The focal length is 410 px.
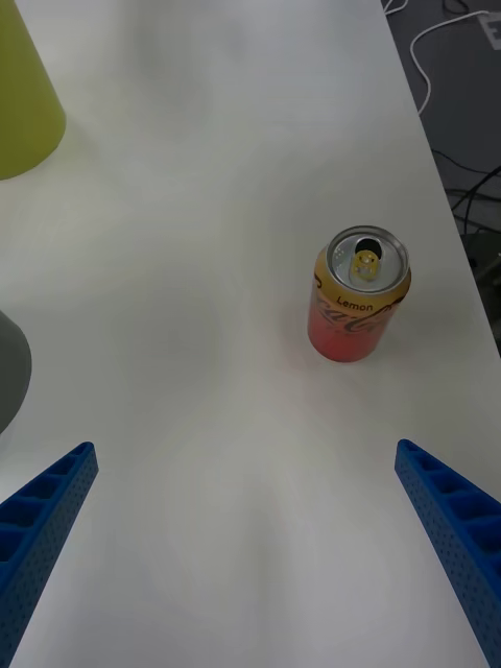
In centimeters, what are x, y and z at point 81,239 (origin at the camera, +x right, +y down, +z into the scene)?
(-18.4, -10.7, 45.0)

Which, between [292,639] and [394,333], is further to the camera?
[394,333]

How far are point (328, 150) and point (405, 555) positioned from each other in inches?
16.33

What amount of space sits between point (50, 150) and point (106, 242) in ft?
0.55

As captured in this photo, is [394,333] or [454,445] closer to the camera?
[454,445]

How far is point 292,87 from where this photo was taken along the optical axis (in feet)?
1.70

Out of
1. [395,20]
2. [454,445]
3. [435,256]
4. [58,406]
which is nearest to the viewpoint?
[454,445]

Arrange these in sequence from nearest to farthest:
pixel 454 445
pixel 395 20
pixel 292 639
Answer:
pixel 292 639 → pixel 454 445 → pixel 395 20

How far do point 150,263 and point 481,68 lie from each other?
1.83 metres

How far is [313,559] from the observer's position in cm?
30.9

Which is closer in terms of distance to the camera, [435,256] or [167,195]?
[435,256]

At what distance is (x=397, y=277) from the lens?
26.6 centimetres

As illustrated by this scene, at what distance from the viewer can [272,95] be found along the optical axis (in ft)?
1.69

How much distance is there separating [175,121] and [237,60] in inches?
5.26

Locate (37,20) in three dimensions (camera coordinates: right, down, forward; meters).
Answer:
(-0.323, -0.482, 0.620)

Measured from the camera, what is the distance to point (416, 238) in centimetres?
41.6

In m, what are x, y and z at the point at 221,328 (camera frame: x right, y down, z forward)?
(-0.026, -0.008, 0.393)

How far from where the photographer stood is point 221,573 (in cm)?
31.1

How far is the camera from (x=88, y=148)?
0.51m

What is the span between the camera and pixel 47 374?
39.0 cm

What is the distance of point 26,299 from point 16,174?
180mm

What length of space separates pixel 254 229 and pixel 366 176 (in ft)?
0.46

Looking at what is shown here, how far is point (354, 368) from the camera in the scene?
366 millimetres
